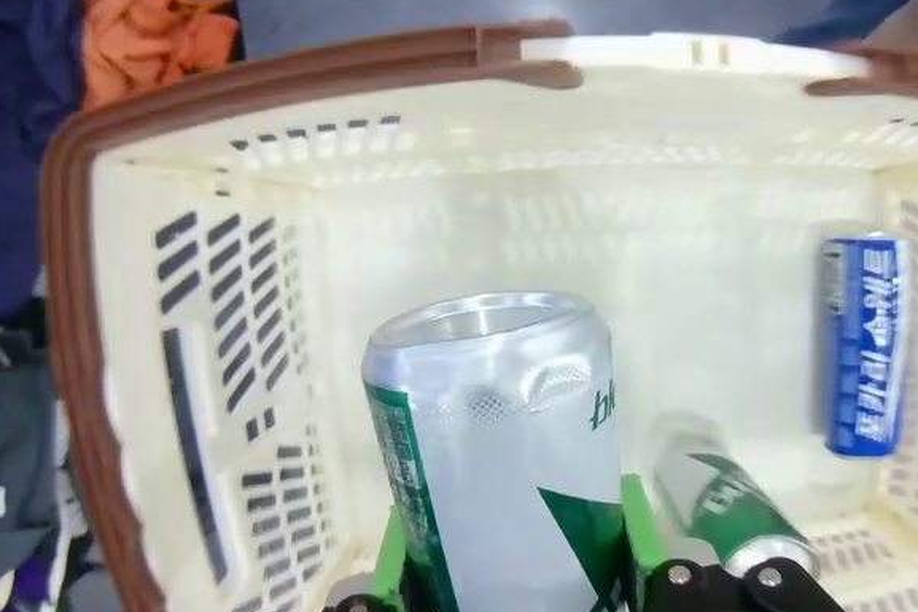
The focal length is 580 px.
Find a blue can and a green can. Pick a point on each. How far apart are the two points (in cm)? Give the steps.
Blue can: pixel (864, 345), depth: about 28.1 cm
Green can: pixel (503, 501), depth: about 11.0 cm
Gap in the image plane: about 20.4 cm
Depth gap = 28.1 - 11.0 = 17.1 cm
Distance = sqrt(gap in the image plane^2 + depth gap^2) = sqrt(20.4^2 + 17.1^2) = 26.6 cm
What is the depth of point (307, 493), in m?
0.30
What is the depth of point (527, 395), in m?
0.11
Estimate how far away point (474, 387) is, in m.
0.10
